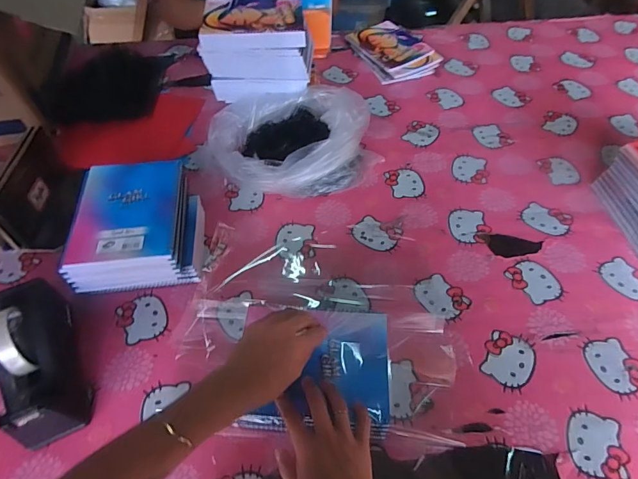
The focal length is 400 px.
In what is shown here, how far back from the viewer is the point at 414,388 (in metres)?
0.563

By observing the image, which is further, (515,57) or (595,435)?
(515,57)

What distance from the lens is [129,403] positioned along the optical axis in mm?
552

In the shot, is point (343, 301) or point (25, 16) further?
point (25, 16)

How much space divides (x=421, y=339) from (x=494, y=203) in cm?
33.3

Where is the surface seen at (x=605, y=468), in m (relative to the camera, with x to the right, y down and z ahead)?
(0.363, 0.290, 0.508)

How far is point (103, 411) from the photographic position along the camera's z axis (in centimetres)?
54.5

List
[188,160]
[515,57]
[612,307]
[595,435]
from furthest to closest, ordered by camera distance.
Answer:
[515,57] → [188,160] → [612,307] → [595,435]

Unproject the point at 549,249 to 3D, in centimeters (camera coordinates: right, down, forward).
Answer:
(40.8, 1.7, 71.2)

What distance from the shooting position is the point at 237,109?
846 millimetres

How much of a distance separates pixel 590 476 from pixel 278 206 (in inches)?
24.26

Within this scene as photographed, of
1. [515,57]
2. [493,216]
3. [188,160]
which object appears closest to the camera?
[493,216]

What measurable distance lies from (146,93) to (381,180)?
639mm

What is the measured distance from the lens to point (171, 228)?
59.1 cm

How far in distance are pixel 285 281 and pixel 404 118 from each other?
20.36 inches

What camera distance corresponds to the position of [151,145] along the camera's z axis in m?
0.874

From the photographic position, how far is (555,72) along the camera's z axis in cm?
106.1

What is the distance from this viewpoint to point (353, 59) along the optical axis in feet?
3.596

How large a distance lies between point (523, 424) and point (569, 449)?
5.9 cm

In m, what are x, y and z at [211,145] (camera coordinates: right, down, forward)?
(-0.217, -0.190, 0.810)

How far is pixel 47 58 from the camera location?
3.091ft

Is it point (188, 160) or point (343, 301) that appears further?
point (188, 160)

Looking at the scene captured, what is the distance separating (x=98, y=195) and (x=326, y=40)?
2.499ft
